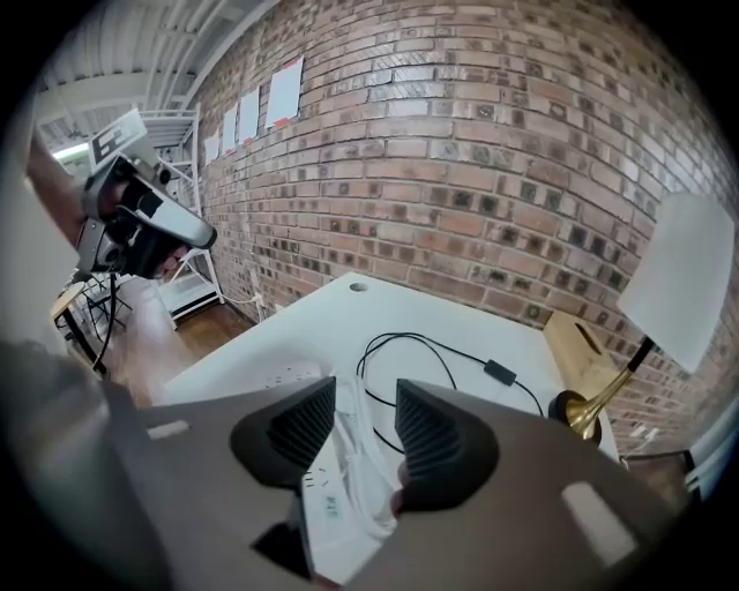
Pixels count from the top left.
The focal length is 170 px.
Input: From the camera, how far is point (420,150)? Use a full sentence.
Output: Relative to the camera, point (420,150) sits at a depth of 37.7 centimeters.
Input: From the camera, how far is point (387,381)? Use a full sentence.
Output: Relative to the camera, point (387,381) sits at a depth of 26.4 centimeters.
Input: From the camera, how far is point (482,176)? Use a full sentence.
Output: Relative to the camera, point (482,176) sits at a depth of 33.8 centimeters.
Input: From the camera, how far is point (321,350)? Use a full sentence.
Output: Relative to the camera, point (321,350) sits at a depth of 31.1 centimeters.
Input: From the camera, how far is point (412,163)? Use a full sentence.
Output: Relative to the camera, point (412,163) sits at a depth of 40.2 centimeters.
Input: From the camera, how far is point (405,348)? Use a full sentence.
Output: Relative to the camera, point (405,348) sits at a depth of 33.3 centimeters.
Input: Depth of point (278,361) from the viewer? Use a full sentence.
Output: In camera coordinates, point (278,361) has a depth of 27.5 centimeters.
Input: Based on this photo, what's the distance between point (278,361) and point (405,348)? Use a full sentence.
Output: Point (278,361) and point (405,348) sit about 23.9 centimeters from each other.
